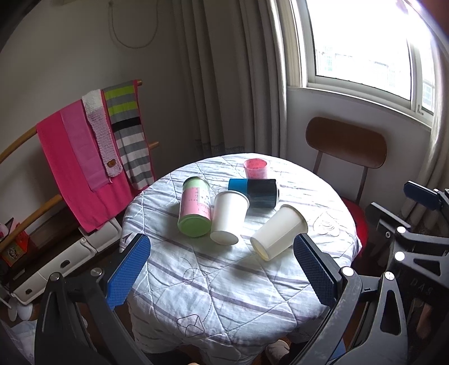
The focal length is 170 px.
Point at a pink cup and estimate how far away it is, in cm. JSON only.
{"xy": [256, 168], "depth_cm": 44.4}
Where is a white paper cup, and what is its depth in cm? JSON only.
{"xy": [231, 204], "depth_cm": 31.9}
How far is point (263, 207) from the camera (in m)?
0.379
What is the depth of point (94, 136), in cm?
79.4
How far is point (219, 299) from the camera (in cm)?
22.3
